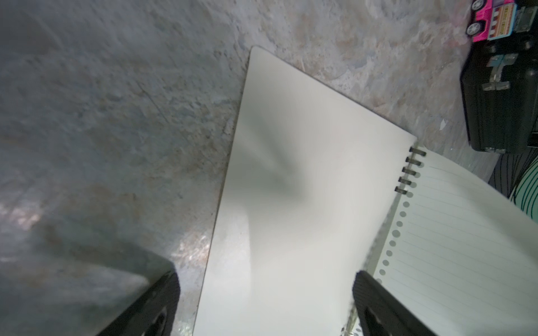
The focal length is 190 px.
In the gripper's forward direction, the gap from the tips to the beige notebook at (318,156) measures 6.3 cm.
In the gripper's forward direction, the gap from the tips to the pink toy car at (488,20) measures 20.4 cm.
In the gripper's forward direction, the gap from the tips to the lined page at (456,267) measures 6.2 cm.
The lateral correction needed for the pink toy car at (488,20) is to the right.
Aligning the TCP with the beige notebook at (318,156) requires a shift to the right.
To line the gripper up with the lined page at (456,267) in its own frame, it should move 18.7 cm to the right and 7.3 cm down.
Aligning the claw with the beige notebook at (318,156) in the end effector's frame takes 3.8 cm to the right and 3.6 cm up.
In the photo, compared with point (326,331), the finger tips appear higher.
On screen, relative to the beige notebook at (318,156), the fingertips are lower.
